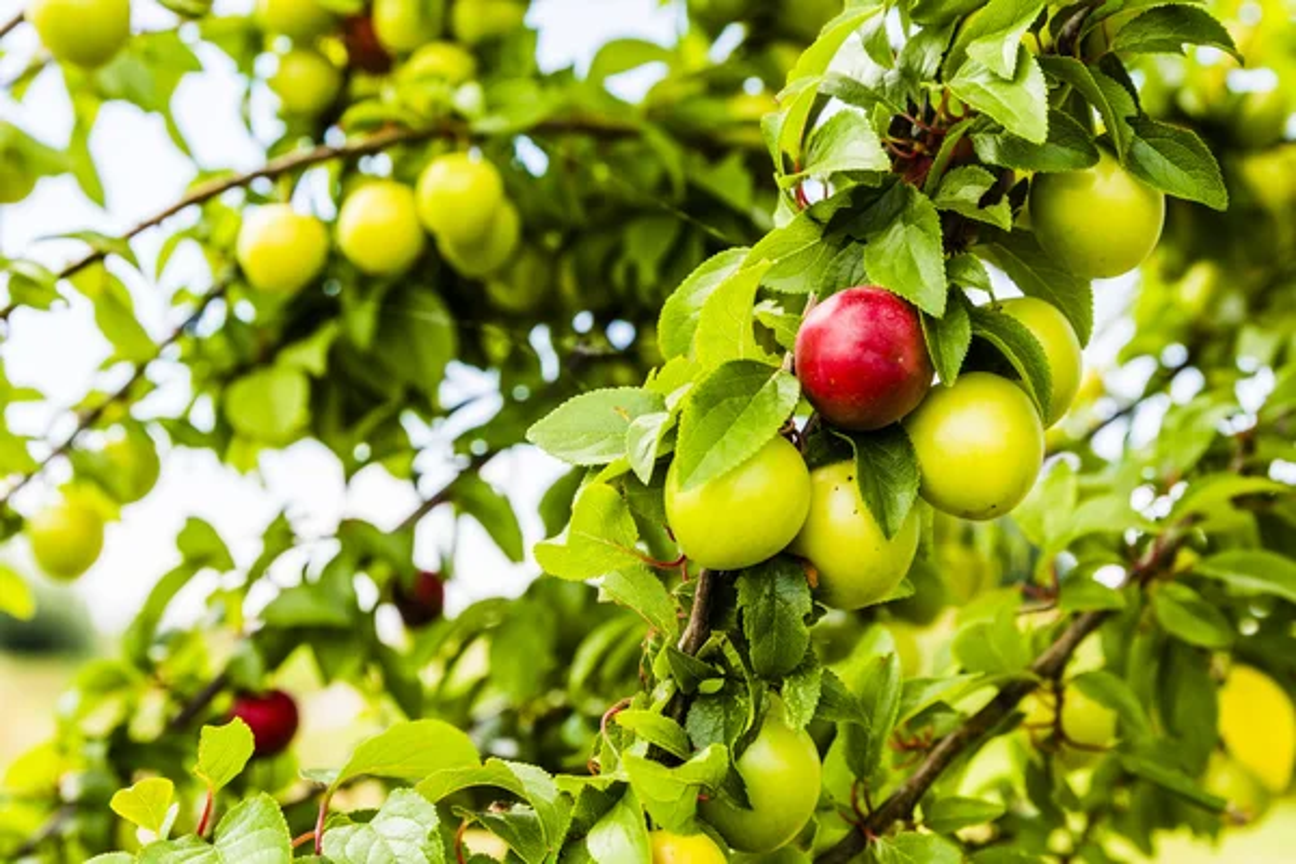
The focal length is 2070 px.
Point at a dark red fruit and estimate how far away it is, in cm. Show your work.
Location: (862, 359)
Opposite edges: (856, 288), (871, 428)
Span in the image = sqrt((871 - 856)^2 + (428 - 288)^2) = 141 px
Actual span: about 2.9 cm
Distance = focal length * actual span / span in the image = 2070 * 2.9 / 141 = 42.6 cm
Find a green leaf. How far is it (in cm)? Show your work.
Location: (411, 752)
Opposite edges: (338, 774), (471, 741)
Span in the image = sqrt((471 - 338)^2 + (774 - 741)^2) = 137 px
Actual span: about 3.0 cm
Distance = focal length * actual span / span in the image = 2070 * 3.0 / 137 = 45.3 cm
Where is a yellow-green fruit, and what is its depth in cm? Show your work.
Location: (770, 789)
Opposite edges: (741, 849), (798, 731)
Span in the image = sqrt((798 - 741)^2 + (849 - 731)^2) = 131 px
Actual span: about 2.8 cm
Distance = focal length * actual span / span in the image = 2070 * 2.8 / 131 = 44.2 cm
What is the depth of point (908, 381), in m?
0.427
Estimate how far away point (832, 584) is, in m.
0.440
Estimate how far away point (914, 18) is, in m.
0.448
